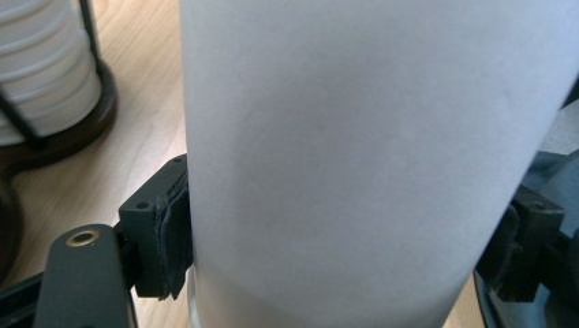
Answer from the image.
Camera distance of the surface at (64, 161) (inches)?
6.9 in
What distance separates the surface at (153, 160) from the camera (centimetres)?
19.3 cm
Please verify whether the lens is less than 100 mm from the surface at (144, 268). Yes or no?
yes
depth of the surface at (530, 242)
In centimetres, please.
6.4 cm
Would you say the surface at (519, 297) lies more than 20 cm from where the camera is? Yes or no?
no
